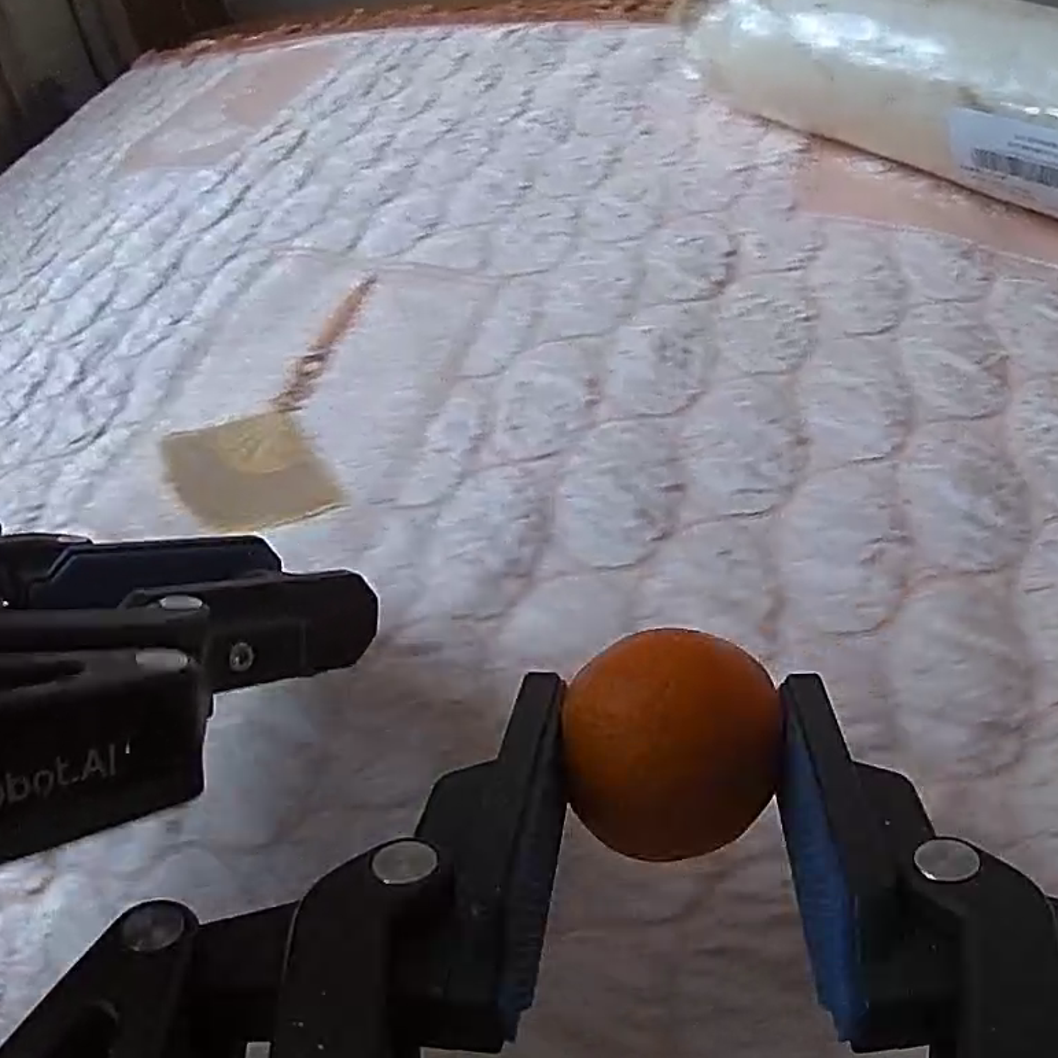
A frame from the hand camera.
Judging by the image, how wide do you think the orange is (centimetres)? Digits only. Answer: 2.8
